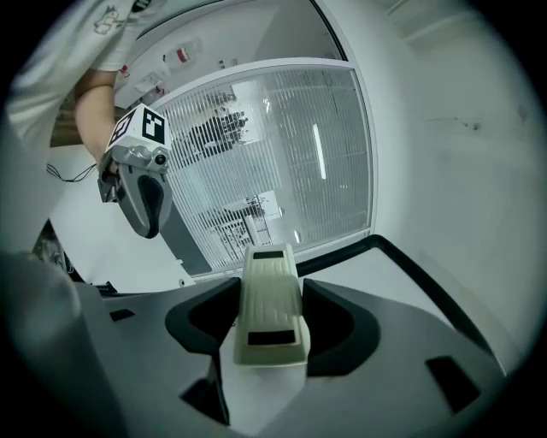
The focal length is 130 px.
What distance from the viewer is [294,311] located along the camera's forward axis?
0.247 feet

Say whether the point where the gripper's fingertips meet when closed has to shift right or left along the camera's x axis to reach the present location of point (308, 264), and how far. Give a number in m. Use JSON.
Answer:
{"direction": "right", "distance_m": 0.049}

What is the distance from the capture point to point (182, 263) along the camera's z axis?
2.883ft

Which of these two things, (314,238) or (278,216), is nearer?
(278,216)

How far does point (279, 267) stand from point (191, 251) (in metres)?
0.99

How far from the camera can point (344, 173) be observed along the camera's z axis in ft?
2.61

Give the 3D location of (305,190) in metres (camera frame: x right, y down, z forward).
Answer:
(0.204, -0.173, 0.810)

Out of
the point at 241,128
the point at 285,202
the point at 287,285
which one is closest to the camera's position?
the point at 287,285

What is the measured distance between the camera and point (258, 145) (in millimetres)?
673

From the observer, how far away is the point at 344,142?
71.4 centimetres

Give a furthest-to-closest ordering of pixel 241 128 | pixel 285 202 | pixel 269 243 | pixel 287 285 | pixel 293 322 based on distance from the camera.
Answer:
1. pixel 269 243
2. pixel 285 202
3. pixel 241 128
4. pixel 287 285
5. pixel 293 322

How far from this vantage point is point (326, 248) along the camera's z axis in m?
1.00

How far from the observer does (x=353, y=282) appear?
0.364ft

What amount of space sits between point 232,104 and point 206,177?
0.44 m

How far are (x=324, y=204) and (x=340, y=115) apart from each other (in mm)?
610

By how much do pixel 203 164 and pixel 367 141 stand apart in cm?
109.5

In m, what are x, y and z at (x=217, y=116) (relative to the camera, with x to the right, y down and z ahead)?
(-0.313, -0.560, 0.581)

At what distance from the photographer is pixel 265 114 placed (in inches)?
24.02

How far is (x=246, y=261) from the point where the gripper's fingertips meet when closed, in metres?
0.02

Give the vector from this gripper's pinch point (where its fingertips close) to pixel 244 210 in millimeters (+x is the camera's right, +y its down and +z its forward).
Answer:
(-176, -93, 701)

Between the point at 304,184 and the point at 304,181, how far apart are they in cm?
1.6

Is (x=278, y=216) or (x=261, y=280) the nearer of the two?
(x=261, y=280)

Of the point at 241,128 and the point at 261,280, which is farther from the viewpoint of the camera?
the point at 241,128

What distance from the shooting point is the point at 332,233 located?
0.97m

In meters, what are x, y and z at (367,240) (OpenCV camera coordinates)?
(0.127, 0.032, 0.151)

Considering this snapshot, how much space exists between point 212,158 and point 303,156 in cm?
53.7

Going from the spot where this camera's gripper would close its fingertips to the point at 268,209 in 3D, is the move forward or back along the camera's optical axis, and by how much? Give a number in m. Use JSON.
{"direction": "forward", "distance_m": 0.720}
